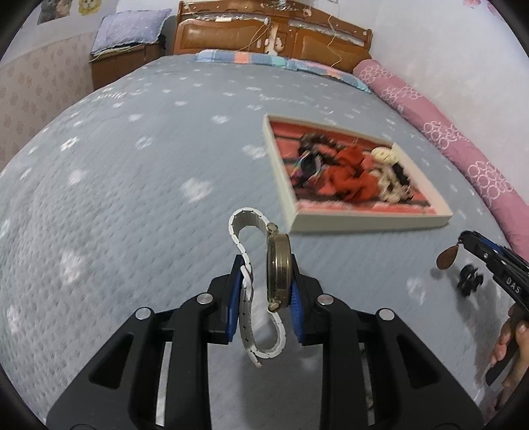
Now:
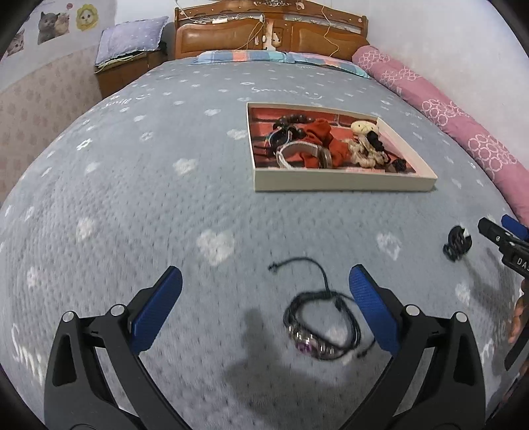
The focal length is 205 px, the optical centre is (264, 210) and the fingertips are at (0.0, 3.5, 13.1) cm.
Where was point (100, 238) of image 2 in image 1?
[92, 286]
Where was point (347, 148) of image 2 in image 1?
[378, 181]
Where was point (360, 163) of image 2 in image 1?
[389, 199]
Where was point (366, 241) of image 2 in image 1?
[398, 288]
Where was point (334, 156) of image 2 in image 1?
[364, 190]
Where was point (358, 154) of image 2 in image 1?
[387, 190]
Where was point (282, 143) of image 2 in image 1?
[312, 172]
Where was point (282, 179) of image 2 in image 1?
[323, 221]
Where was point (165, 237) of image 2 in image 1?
[183, 294]
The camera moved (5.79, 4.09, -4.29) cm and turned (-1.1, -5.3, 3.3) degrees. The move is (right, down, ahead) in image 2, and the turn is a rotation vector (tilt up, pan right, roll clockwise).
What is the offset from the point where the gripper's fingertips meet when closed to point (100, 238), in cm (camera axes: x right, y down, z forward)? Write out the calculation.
Same point in image 1: (92, 286)
Lens distortion: too large to triangulate
Estimated depth ≈ 18.6 cm
Right of the camera ≈ -19.8 cm
Down from the camera ≈ 3.4 cm
Offset = (right, down, depth) − fingertips = (-19.8, 3.4, 18.6) − (0.0, 3.5, 13.1) = (-19.8, -0.1, 5.5) cm
Would closing now pinch that exact spot? no
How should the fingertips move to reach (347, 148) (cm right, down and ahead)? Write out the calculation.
Same point in image 1: (378, 181)
Lens distortion: too large to triangulate
Estimated depth ≈ 29.3 cm
Right of the camera ≈ 13.0 cm
Down from the camera ≈ -9.8 cm
Offset = (right, down, depth) − fingertips = (13.0, -9.8, 29.3) − (0.0, 3.5, 13.1) = (13.0, -13.3, 16.2) cm
Would closing now pinch that exact spot? no
